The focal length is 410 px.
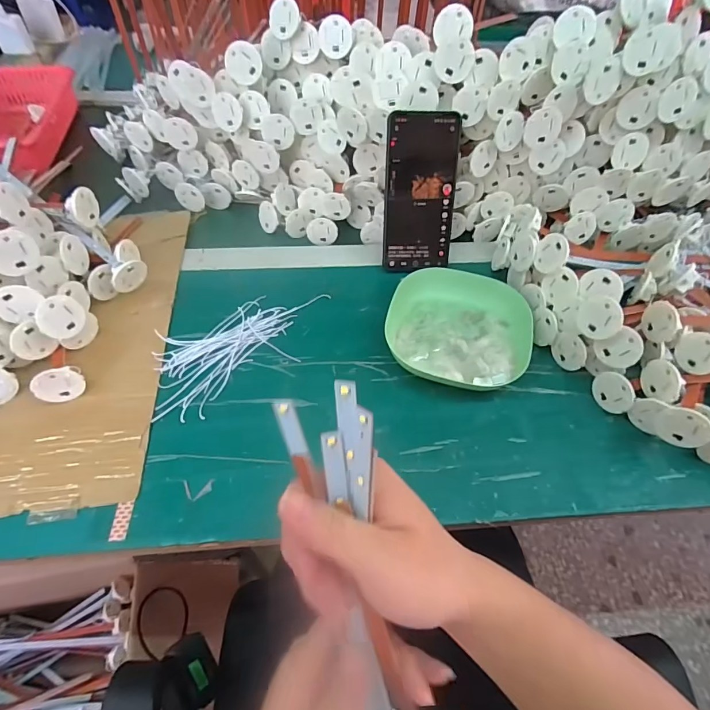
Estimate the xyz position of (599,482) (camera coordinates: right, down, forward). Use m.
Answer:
(0.212, 0.111, 0.355)

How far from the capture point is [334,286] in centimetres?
46.8

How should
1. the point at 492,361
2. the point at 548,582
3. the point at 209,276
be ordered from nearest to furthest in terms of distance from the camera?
1. the point at 492,361
2. the point at 209,276
3. the point at 548,582

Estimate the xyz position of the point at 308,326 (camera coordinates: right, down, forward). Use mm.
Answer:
(-50, -30, 436)

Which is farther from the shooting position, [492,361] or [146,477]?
[492,361]

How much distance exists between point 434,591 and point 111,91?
91.8 centimetres

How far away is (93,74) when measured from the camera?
754mm

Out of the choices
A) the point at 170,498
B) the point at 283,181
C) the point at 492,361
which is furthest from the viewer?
the point at 283,181

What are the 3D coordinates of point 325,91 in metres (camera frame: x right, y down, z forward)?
(-0.035, -0.310, 0.481)

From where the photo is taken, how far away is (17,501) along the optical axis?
1.060 feet

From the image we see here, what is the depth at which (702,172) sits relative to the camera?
0.45 meters

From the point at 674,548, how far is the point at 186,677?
3.639ft

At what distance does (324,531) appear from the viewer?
0.18 metres

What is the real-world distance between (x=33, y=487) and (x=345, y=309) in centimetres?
31.8

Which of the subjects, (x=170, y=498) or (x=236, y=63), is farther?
(x=236, y=63)

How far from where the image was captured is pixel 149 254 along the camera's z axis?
0.48 m

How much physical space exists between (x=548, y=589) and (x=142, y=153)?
1.15m

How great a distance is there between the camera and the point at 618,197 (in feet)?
1.52

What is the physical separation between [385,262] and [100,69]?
72.5 centimetres

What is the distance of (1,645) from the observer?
674 millimetres

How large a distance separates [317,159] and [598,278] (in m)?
0.35

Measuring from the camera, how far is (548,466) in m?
0.36

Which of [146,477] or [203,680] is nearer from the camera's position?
[146,477]
